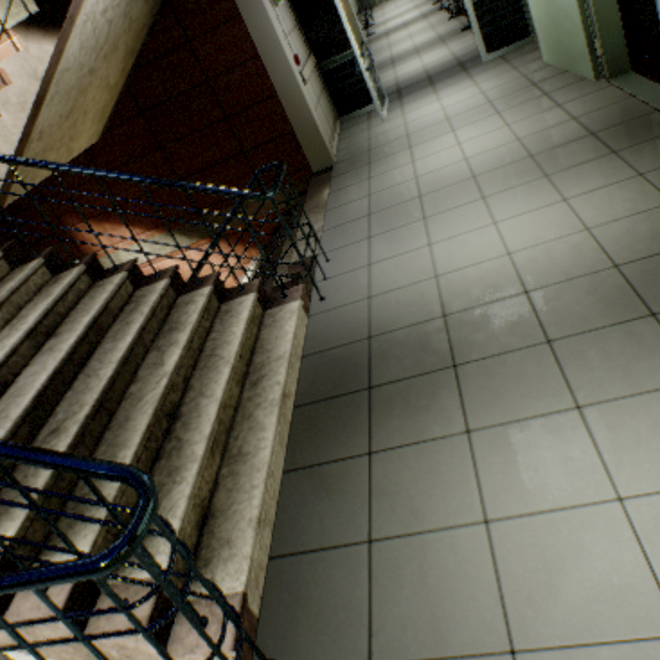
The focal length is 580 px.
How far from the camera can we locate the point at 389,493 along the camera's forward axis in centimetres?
283

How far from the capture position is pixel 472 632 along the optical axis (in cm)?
223

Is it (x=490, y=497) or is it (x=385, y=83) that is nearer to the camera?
(x=490, y=497)

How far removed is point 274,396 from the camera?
347 centimetres

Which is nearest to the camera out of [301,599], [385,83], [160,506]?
[301,599]

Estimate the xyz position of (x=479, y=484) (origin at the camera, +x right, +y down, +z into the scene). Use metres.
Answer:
(0.63, 0.65, 2.69)

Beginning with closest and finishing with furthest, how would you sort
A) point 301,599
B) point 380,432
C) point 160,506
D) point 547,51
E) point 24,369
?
1. point 301,599
2. point 160,506
3. point 380,432
4. point 24,369
5. point 547,51

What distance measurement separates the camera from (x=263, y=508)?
2829mm

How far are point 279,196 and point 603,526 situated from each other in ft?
19.7

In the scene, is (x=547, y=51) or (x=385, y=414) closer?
(x=385, y=414)

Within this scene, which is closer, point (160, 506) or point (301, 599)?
point (301, 599)

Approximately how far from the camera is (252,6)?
6.18 metres

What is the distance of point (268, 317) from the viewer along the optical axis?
4279 mm

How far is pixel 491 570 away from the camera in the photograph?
2.37 metres

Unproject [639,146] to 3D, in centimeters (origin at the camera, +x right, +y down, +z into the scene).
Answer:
(232, -142, 449)

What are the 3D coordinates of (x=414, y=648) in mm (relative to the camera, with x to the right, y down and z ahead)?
(284, 1118, 2256)

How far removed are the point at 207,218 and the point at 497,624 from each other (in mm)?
6541

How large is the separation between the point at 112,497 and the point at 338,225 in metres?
3.58

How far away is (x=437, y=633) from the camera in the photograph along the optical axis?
2265mm

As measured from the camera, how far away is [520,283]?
3.72 m

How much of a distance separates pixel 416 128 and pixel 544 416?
5.13 meters

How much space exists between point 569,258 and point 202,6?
16.7 feet

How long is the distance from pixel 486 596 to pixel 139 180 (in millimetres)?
3227
